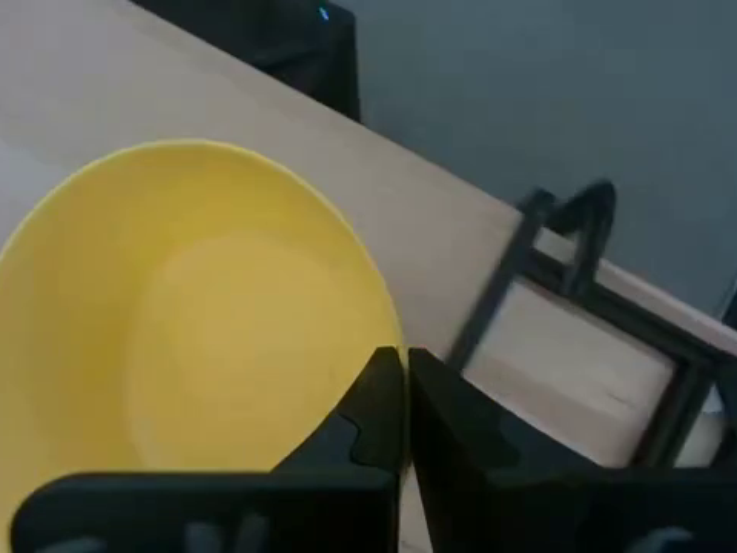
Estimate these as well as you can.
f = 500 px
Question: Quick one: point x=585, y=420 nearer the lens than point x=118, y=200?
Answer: No.

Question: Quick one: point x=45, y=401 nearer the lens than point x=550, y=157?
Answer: Yes.

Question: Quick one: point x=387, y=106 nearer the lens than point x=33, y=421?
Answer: No.

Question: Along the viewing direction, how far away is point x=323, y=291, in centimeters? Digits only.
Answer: 14.6

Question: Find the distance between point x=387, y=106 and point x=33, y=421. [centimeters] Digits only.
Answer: 107.6

